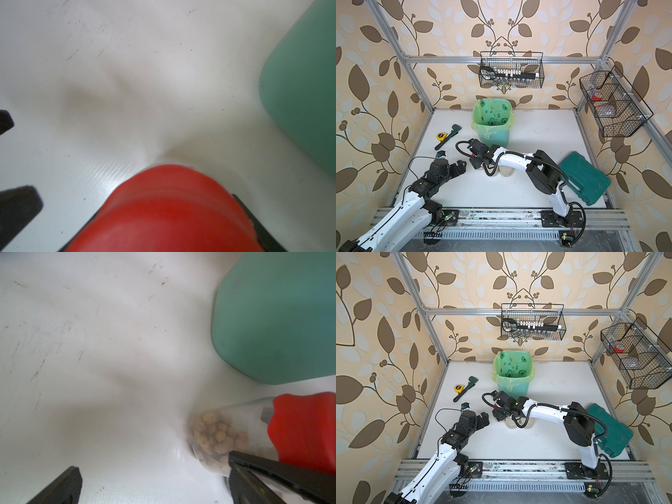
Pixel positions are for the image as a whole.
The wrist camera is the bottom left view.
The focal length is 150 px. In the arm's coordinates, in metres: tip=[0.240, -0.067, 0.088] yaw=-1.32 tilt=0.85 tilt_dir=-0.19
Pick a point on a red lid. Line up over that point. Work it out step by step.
Red lid: pixel (315, 433)
Spot straight below the gripper: (124, 457)
Error right in the picture: about 0.078 m
Error up in the picture: about 0.022 m
Picture right, in the arm's axes = (cos(yaw), sin(yaw)) = (cos(-1.32), sin(-1.32)) = (0.248, -0.969)
Picture up, in the arm's axes = (-sin(yaw), cos(yaw)) = (0.969, 0.248)
Move = error right * picture right + error up * picture up = 0.078 * (0.248, -0.969) + 0.022 * (0.969, 0.248) = (0.041, -0.070) m
Target = tip + move = (0.240, -0.067) + (0.041, -0.070) = (0.281, -0.137) m
Distance to move = sqrt(0.041^2 + (-0.070)^2) = 0.081 m
Already lined up (within 0.02 m)? 0.081 >= 0.02, so no
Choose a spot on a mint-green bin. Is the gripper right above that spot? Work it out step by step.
Mint-green bin: pixel (291, 318)
Spot straight below the gripper: (124, 457)
Error right in the picture: about 0.142 m
Error up in the picture: about 0.132 m
Picture right, in the arm's axes = (cos(yaw), sin(yaw)) = (cos(-1.32), sin(-1.32)) = (0.248, -0.969)
Picture up, in the arm's axes = (-sin(yaw), cos(yaw)) = (0.969, 0.248)
Move = error right * picture right + error up * picture up = 0.142 * (0.248, -0.969) + 0.132 * (0.969, 0.248) = (0.163, -0.105) m
Target = tip + move = (0.240, -0.067) + (0.163, -0.105) = (0.403, -0.172) m
Distance to move = sqrt(0.163^2 + (-0.105)^2) = 0.194 m
Lined up (within 0.02 m)? 0.194 >= 0.02, so no
